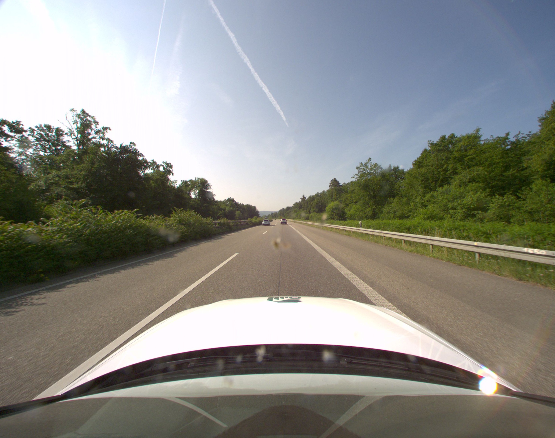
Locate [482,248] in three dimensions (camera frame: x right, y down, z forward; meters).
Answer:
(6.08, 0.91, 6.28)

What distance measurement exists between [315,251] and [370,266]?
341 cm

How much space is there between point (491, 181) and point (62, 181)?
76.6 m

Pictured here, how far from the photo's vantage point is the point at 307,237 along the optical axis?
1682 centimetres

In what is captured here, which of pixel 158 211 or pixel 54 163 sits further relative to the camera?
pixel 158 211

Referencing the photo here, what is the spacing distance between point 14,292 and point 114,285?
203 centimetres

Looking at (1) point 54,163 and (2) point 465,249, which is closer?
(2) point 465,249

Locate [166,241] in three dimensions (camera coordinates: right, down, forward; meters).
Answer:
(-6.42, 1.31, 11.65)

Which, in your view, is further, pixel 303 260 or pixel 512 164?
pixel 512 164

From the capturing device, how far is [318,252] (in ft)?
31.1

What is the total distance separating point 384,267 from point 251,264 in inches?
169

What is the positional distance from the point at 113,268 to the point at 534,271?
1162 centimetres

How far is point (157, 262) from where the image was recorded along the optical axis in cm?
774

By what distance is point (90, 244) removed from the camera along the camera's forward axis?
7.15m

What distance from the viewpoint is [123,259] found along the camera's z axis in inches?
333

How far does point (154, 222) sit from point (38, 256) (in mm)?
6626

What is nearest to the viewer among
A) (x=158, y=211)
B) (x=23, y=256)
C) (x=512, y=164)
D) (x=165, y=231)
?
(x=23, y=256)

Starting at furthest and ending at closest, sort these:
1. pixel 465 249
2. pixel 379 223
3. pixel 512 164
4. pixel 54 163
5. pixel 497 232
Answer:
pixel 54 163
pixel 512 164
pixel 379 223
pixel 497 232
pixel 465 249

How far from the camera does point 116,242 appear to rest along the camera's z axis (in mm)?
7935

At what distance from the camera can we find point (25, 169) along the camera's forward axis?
184ft

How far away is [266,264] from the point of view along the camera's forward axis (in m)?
7.03

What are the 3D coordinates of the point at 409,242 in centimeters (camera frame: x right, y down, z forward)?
(669, 126, 1082)

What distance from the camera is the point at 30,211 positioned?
26680 millimetres
